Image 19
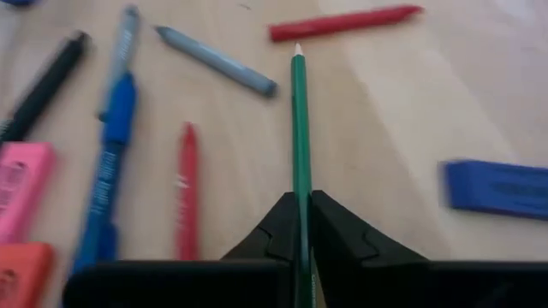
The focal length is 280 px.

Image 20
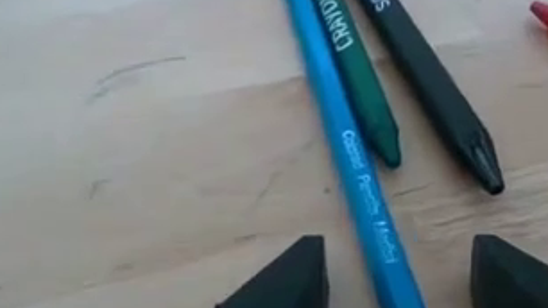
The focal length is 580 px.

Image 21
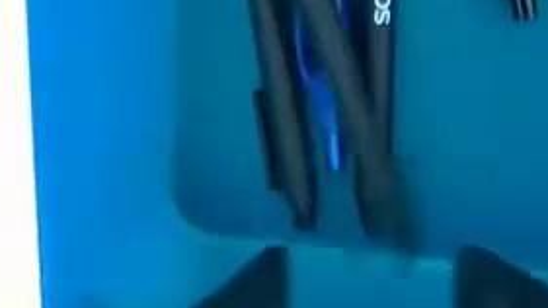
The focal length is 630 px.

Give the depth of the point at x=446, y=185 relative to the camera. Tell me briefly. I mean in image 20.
The point at x=446, y=185 is at a depth of 0.107 metres.
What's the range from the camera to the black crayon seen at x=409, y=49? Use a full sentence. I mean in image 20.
Along the camera's viewing axis, the black crayon seen at x=409, y=49 is 0.130 metres out.
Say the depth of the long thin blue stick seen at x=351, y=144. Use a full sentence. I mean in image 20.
Measured from the camera, the long thin blue stick seen at x=351, y=144 is 0.115 metres away.
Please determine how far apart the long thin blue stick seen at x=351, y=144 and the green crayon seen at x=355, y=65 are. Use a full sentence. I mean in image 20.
The long thin blue stick seen at x=351, y=144 and the green crayon seen at x=355, y=65 sit about 0.023 metres from each other.
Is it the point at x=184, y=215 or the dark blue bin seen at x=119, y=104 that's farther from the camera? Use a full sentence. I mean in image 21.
In terms of distance to the camera, between the point at x=184, y=215 and the dark blue bin seen at x=119, y=104 the larger belongs to the point at x=184, y=215.
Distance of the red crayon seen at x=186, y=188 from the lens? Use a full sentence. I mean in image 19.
The distance from the camera to the red crayon seen at x=186, y=188 is 0.103 metres.
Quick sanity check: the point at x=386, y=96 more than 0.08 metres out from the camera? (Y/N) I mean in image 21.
Y
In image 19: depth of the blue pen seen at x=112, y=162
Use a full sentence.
Seen from the camera, the blue pen seen at x=112, y=162 lies at a depth of 0.108 metres.
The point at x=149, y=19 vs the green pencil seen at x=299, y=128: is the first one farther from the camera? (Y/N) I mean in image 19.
Y
